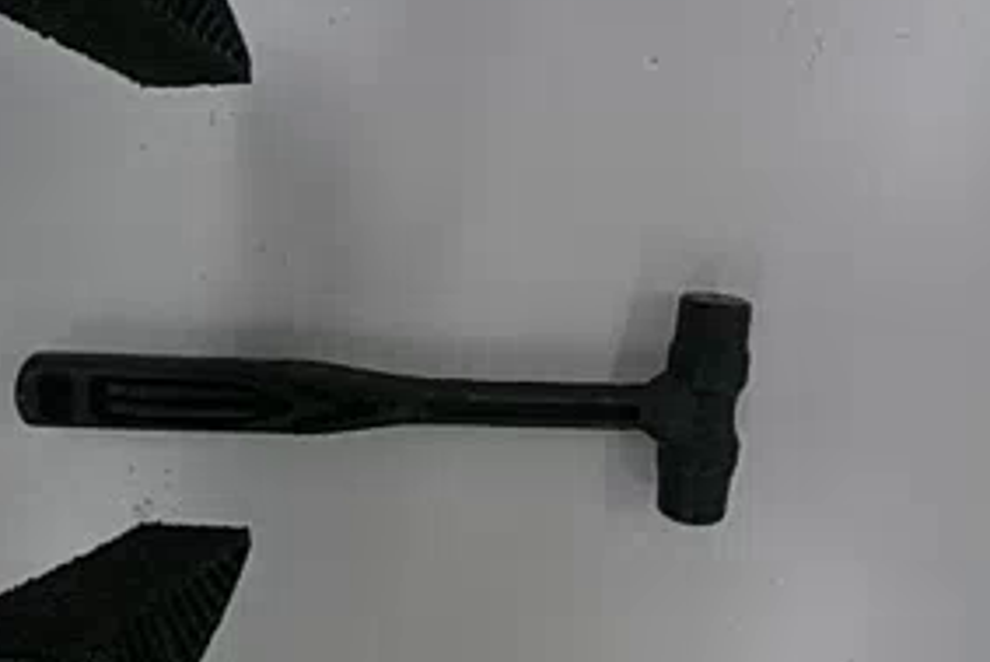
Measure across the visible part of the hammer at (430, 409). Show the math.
Physical size ~ 20.0 cm
Edge pixels: (19, 409), (732, 409)
Size in the image = 732 - 19 = 713 px
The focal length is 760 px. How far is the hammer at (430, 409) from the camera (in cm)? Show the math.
Depth = focal length * physical size / size in the image = 760 * 20.0 / 713 = 21.3 cm
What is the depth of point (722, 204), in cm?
23.5
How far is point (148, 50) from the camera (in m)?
0.179
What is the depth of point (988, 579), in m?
0.281
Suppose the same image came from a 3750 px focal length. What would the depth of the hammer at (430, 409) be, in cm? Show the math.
Depth = focal length * physical size / size in the image = 3750 * 20.0 / 713 = 105.2 cm
